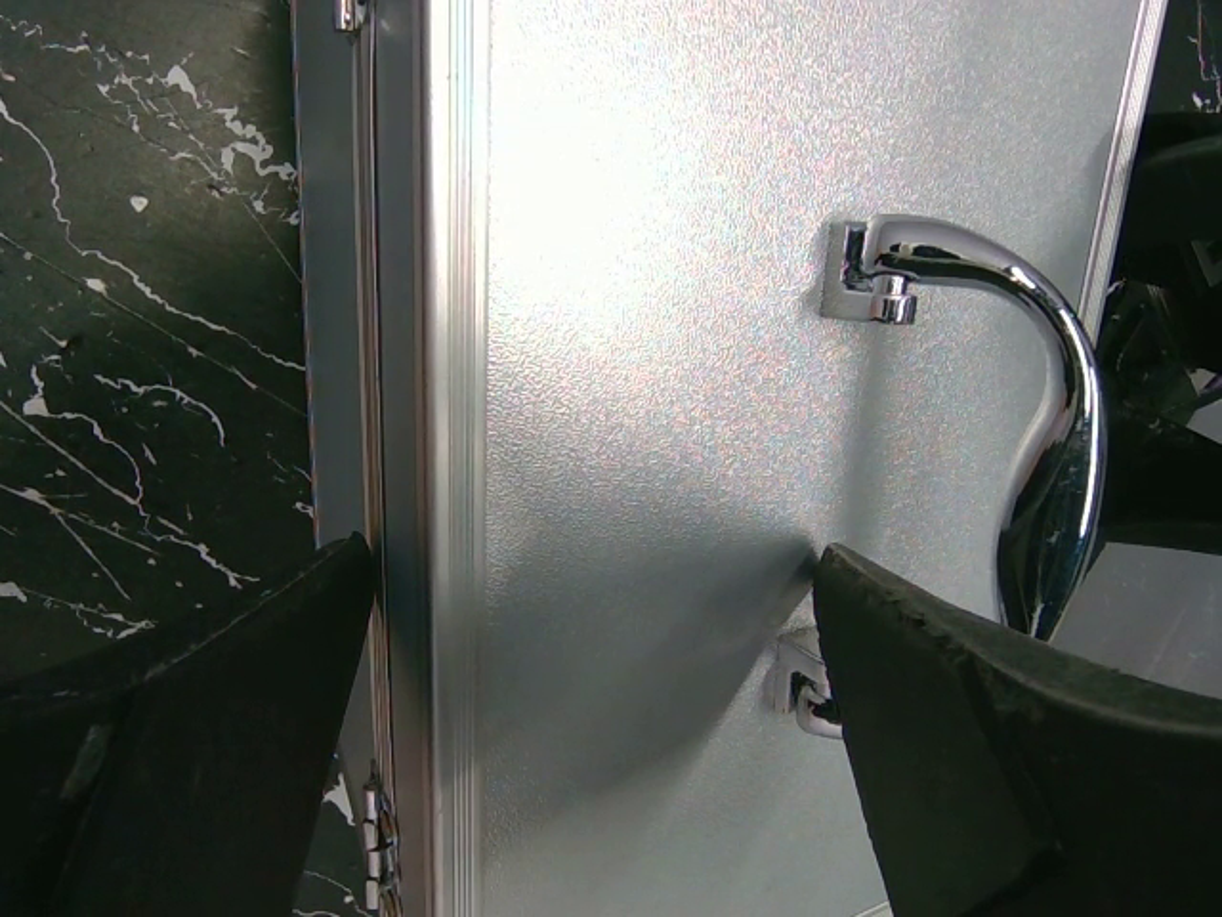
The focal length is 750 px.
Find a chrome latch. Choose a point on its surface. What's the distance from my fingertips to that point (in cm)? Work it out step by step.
Where the fingertips would meet: pixel (588, 559), depth ≈ 14.9 cm
Chrome latch: pixel (799, 679), depth ≈ 15.4 cm
Ahead = object depth − fingertip depth = 15.4 − 14.9 = 0.5 cm
Right of the fingertips ≈ 4.3 cm
Down from the fingertips ≈ 2.5 cm
Total distance = √(ahead² + right² + down²) = √(0.5² + 4.3² + 2.5²) = 5.0 cm
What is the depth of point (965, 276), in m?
0.141
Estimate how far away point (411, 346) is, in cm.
11.1
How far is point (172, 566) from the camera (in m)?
0.243
